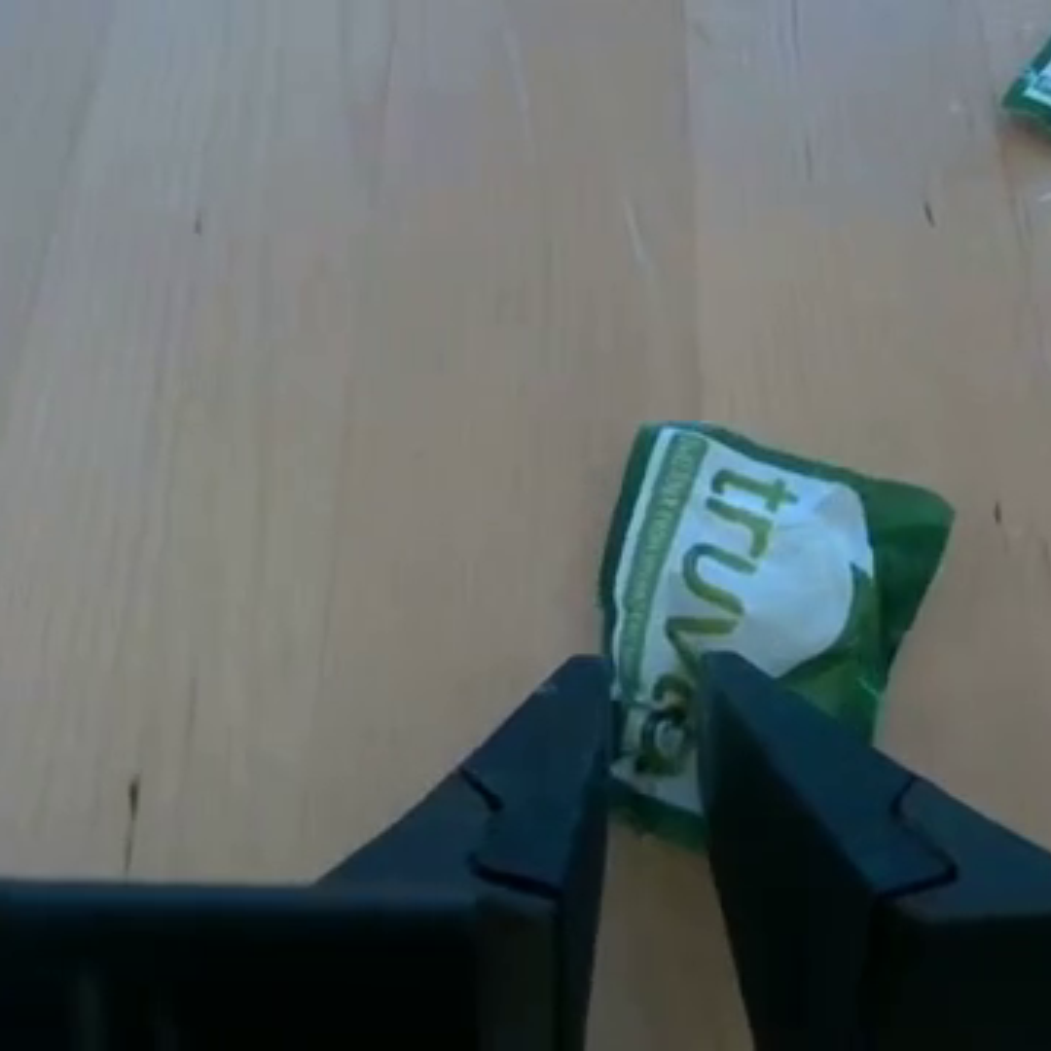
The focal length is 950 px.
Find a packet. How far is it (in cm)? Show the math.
Pixel: (766, 597)
Opposite edges: (602, 607), (885, 690)
Size in the image = √((885 − 602)² + (690 − 607)²) = 295 px
True size ≈ 3.3 cm
Depth = focal length × true size / size in the image = 950 × 3.3 / 295 = 10.6 cm
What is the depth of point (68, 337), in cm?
12.5
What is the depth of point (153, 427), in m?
0.12
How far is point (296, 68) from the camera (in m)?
0.14
